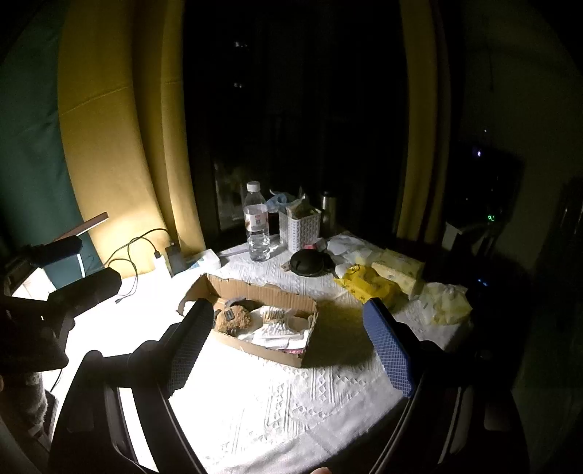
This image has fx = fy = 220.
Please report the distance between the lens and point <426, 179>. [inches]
29.3 inches
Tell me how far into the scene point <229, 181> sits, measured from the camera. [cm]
65.3 centimetres
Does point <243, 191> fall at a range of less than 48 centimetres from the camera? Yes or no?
no
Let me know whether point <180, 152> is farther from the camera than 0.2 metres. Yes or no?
yes
